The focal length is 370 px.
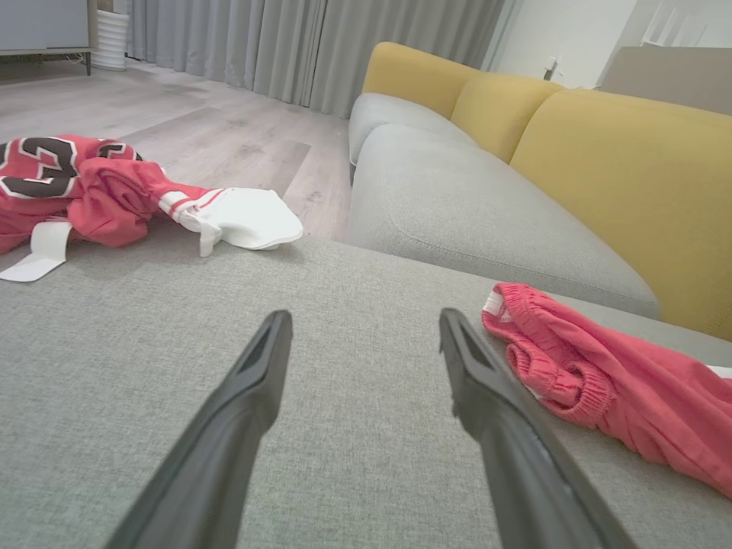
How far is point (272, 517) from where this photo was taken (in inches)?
6.15

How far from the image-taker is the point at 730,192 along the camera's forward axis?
2.169 feet

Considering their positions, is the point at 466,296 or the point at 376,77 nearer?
the point at 466,296

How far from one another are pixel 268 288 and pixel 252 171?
1472 mm

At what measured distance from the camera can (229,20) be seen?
312.2 centimetres

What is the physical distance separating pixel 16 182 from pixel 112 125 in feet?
5.790

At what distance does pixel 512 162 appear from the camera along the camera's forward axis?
5.181 feet

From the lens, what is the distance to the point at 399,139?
118.0 cm

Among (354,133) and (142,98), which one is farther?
(142,98)

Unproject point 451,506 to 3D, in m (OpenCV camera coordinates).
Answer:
(0.043, 0.116, 0.179)

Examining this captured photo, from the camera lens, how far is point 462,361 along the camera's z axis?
0.085 meters

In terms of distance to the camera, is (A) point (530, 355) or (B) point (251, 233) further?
(B) point (251, 233)

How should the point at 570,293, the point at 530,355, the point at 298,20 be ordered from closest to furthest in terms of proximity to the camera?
the point at 530,355
the point at 570,293
the point at 298,20

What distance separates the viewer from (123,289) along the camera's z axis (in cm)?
25.3

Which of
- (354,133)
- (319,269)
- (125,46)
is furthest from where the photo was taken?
(125,46)

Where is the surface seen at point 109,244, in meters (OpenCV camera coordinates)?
(-0.196, -0.023, 0.282)

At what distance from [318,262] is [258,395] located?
0.285 metres

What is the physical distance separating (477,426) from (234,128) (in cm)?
235.6

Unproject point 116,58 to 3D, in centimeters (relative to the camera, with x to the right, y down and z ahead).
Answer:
(-173.8, -151.0, 257.9)

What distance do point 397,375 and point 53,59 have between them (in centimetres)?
330.7

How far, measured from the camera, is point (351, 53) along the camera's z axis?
3.253m

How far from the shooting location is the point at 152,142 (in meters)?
1.594

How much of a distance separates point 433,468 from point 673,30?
2067 millimetres
